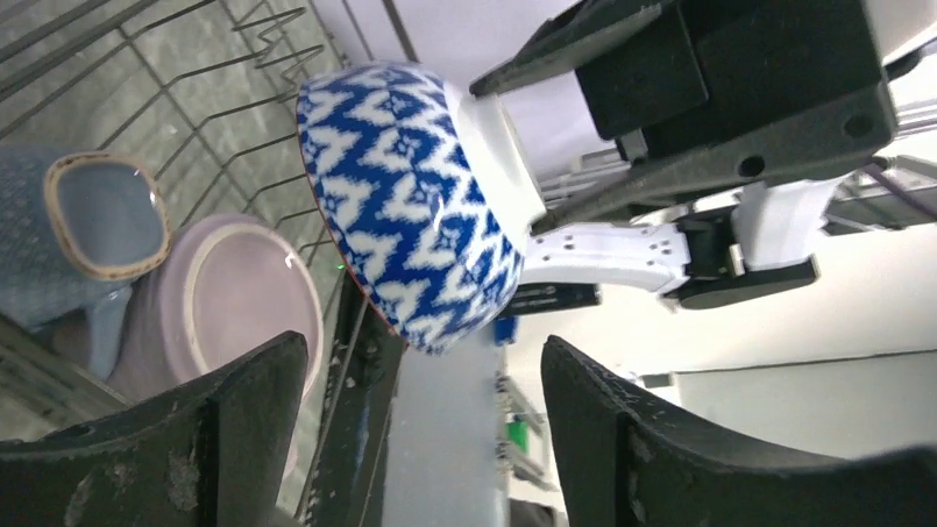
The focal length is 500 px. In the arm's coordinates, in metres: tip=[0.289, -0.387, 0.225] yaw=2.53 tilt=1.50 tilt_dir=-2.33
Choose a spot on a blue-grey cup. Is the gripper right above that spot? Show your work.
Blue-grey cup: at (89, 227)
Going straight down, the gripper lands at: (12, 412)
Error right in the image ~ -0.053 m (measured in the arm's xy plane; from this camera angle, the point appears right of the landing spot)
Error up in the image ~ 0.034 m
Image right, in the arm's axes = (cos(yaw), sin(yaw)) = (cos(2.53), sin(2.53)) = (-0.819, 0.574)
Image up, in the arm's axes = (-sin(yaw), cos(yaw)) = (-0.574, -0.819)
Move = error right * image right + error up * image up = -0.053 * (-0.819, 0.574) + 0.034 * (-0.574, -0.819) = (0.024, -0.058) m
Goal = tip + move = (0.289, -0.387) + (0.024, -0.058) = (0.313, -0.445) m
Length of the move = sqrt(0.024**2 + (-0.058)**2) = 0.063 m
Lined up (within 0.02 m)? 0.063 >= 0.02, so no
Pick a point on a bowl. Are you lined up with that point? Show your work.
Bowl: at (404, 198)
Going straight down, the gripper lands at: (12, 412)
Error right in the image ~ -0.022 m (measured in the arm's xy plane; from this camera angle, the point appears right of the landing spot)
Error up in the image ~ 0.036 m
Image right, in the arm's axes = (cos(yaw), sin(yaw)) = (cos(2.53), sin(2.53)) = (-0.819, 0.574)
Image up, in the arm's axes = (-sin(yaw), cos(yaw)) = (-0.574, -0.819)
Move = error right * image right + error up * image up = -0.022 * (-0.819, 0.574) + 0.036 * (-0.574, -0.819) = (-0.003, -0.042) m
Goal = tip + move = (0.289, -0.387) + (-0.003, -0.042) = (0.286, -0.429) m
Length of the move = sqrt((-0.003)**2 + (-0.042)**2) = 0.042 m
Lined up (within 0.02 m)? 0.042 >= 0.02, so no
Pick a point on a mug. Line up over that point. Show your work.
Mug: at (236, 305)
Going straight down, the gripper lands at: (12, 412)
Error right in the image ~ 0.018 m
Error up in the image ~ 0.041 m
Image right, in the arm's axes = (cos(yaw), sin(yaw)) = (cos(2.53), sin(2.53)) = (-0.819, 0.574)
Image up, in the arm's axes = (-sin(yaw), cos(yaw)) = (-0.574, -0.819)
Move = error right * image right + error up * image up = 0.018 * (-0.819, 0.574) + 0.041 * (-0.574, -0.819) = (-0.038, -0.023) m
Goal = tip + move = (0.289, -0.387) + (-0.038, -0.023) = (0.251, -0.410) m
Length of the move = sqrt((-0.038)**2 + (-0.023)**2) = 0.044 m
Already lined up (within 0.02 m)? 0.044 >= 0.02, so no
